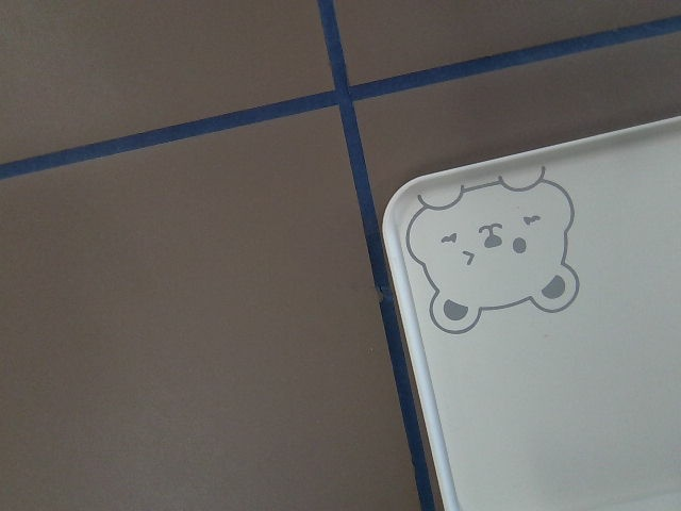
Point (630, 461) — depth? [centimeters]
34.6 centimeters
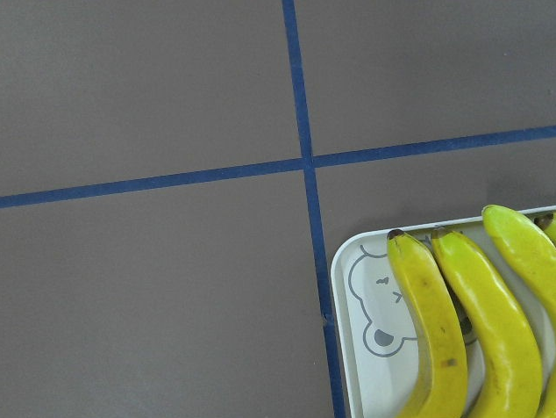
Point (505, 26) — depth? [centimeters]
33.3 centimeters
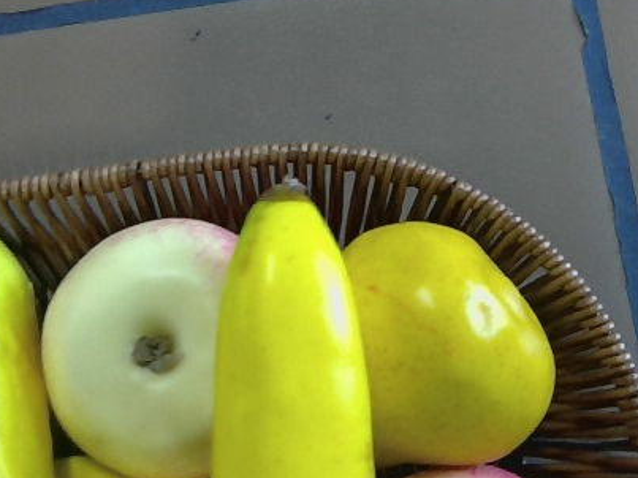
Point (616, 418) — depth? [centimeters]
23.7 centimeters
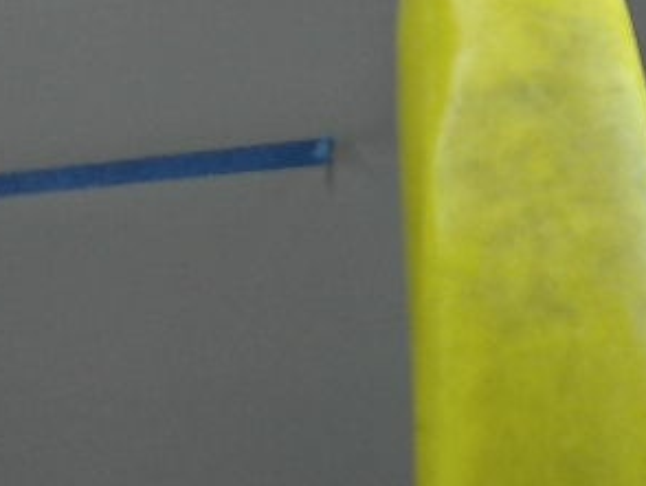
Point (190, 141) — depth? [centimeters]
40.3 centimeters
